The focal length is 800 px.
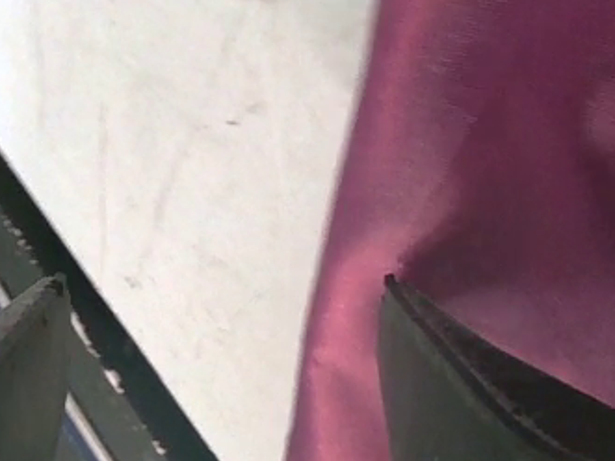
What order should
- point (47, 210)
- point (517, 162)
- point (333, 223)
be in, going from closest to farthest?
1. point (517, 162)
2. point (333, 223)
3. point (47, 210)

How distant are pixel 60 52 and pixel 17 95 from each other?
0.136 feet

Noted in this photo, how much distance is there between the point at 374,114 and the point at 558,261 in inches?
1.64

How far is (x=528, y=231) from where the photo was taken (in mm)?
144

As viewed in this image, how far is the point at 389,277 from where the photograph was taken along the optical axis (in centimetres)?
15.3

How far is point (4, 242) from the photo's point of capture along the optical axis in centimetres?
33.1

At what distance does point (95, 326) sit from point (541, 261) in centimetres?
20.1

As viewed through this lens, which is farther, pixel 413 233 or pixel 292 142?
pixel 292 142

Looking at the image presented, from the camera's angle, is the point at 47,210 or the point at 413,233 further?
the point at 47,210

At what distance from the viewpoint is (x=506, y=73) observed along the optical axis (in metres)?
0.133

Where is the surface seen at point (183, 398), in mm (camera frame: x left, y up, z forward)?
(42, -56, 268)

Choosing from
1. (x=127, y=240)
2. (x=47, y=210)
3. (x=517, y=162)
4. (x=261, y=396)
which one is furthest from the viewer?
(x=47, y=210)

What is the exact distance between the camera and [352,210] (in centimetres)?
16.4

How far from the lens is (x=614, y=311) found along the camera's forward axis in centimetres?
13.9

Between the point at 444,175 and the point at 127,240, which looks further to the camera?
the point at 127,240

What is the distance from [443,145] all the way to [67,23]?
14.5cm

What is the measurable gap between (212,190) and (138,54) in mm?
44

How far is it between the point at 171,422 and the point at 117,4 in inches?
5.79

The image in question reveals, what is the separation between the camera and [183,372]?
26.2 cm

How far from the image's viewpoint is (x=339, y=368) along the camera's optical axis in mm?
177

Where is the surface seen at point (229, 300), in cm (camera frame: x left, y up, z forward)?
(2.3, -2.0, 22.9)

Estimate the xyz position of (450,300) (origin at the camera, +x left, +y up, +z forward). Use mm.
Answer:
(-27, -13, 158)

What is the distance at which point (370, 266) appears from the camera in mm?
164
